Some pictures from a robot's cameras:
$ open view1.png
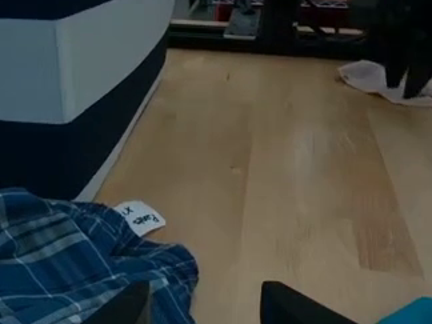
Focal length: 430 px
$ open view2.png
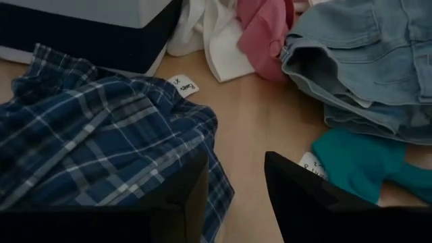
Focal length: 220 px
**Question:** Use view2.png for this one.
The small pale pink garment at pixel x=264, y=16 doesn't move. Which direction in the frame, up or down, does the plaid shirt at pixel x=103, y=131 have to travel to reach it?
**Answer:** up

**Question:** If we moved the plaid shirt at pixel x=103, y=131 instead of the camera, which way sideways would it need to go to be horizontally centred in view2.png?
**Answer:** right

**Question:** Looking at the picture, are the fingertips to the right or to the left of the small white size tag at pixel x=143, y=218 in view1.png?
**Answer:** right

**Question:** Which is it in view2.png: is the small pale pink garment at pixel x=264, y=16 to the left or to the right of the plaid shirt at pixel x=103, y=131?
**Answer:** right

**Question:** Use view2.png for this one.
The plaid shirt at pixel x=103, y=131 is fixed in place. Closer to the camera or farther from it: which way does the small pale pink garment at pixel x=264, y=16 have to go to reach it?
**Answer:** closer

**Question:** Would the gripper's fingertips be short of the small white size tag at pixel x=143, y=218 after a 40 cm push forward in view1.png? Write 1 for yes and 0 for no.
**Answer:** 0

